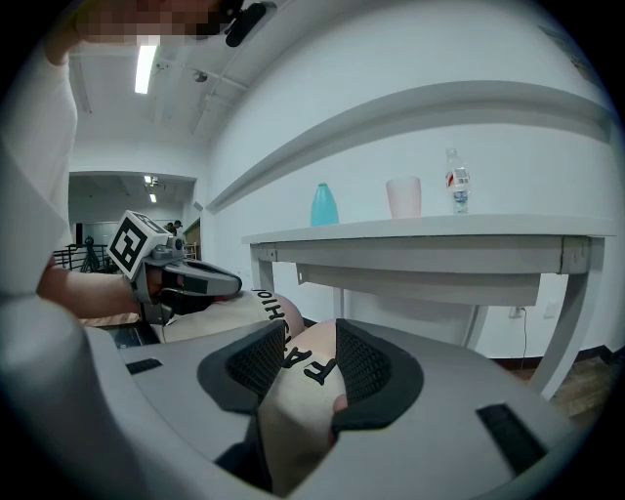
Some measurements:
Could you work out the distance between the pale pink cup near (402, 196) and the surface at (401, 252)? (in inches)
5.8
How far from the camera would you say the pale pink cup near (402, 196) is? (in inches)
10.4
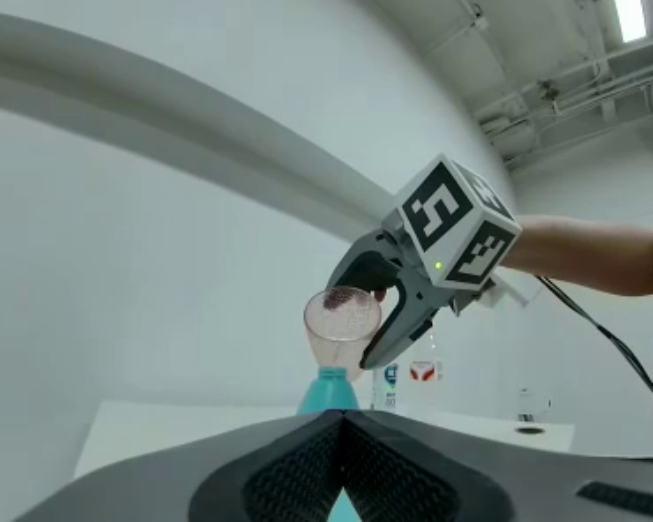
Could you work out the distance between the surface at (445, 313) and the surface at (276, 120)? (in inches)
47.3
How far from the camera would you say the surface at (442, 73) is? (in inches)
76.5
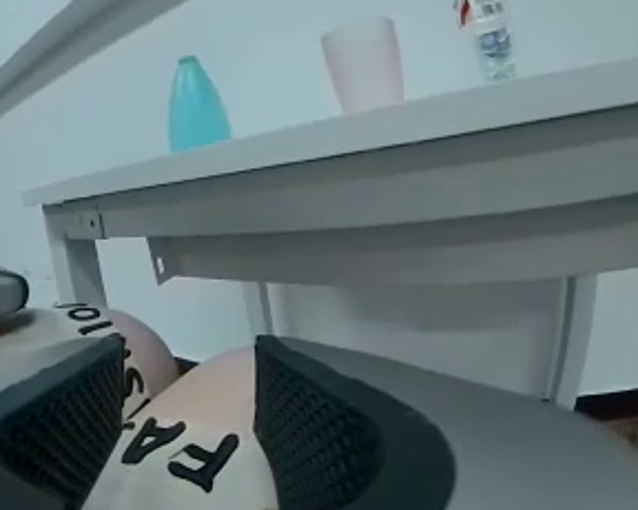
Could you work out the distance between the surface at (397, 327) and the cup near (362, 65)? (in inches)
29.5
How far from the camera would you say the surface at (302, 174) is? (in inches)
9.4
